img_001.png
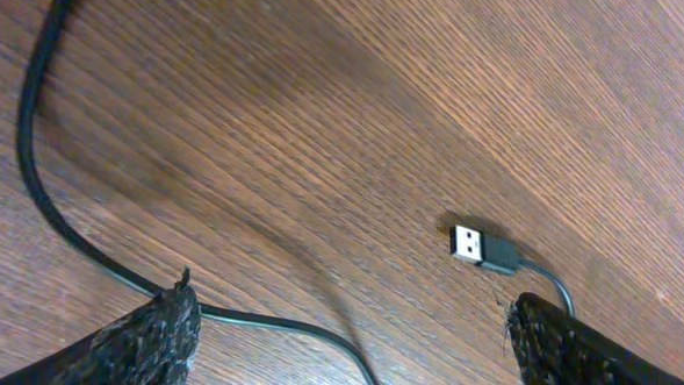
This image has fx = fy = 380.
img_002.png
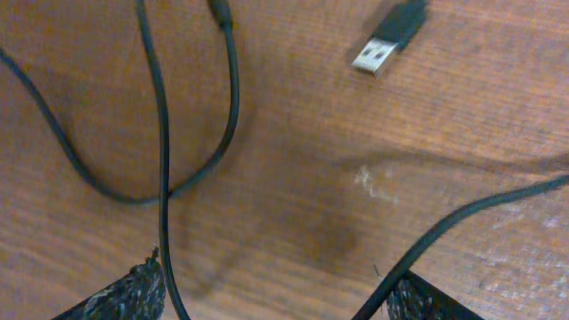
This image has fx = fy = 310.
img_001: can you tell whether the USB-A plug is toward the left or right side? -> Right
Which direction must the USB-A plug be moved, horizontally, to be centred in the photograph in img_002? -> Left
